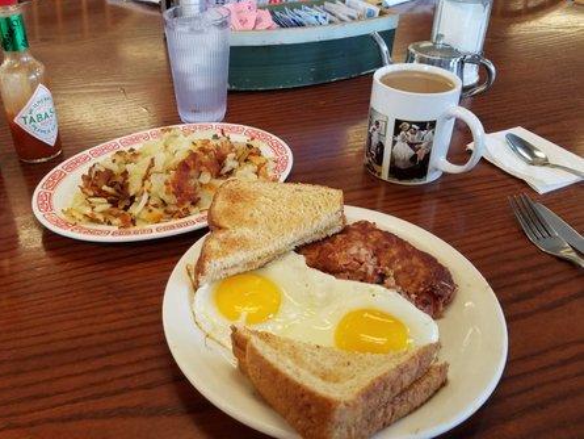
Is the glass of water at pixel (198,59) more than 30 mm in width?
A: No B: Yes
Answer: B: Yes
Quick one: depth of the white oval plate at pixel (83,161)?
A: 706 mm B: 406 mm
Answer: A: 706 mm
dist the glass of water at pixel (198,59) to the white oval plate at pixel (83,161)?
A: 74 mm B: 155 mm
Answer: B: 155 mm
